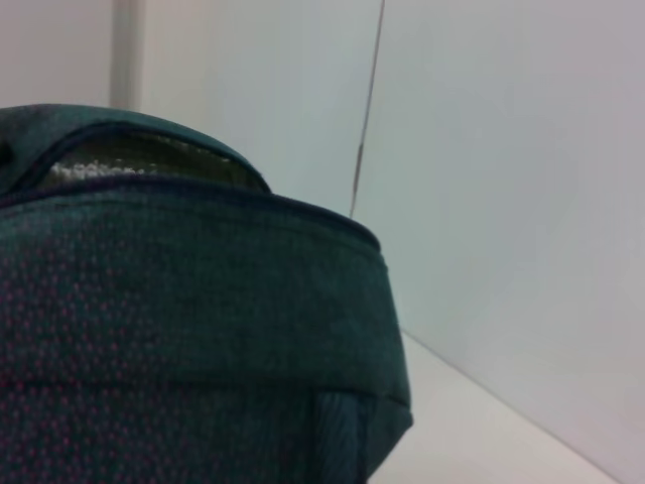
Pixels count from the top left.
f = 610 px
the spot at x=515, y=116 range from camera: 0.383 m
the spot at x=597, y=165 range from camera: 0.343 m
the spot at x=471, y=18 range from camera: 0.405 m
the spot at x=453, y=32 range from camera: 0.419 m
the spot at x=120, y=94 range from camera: 1.205 m
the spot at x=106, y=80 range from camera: 1.245 m
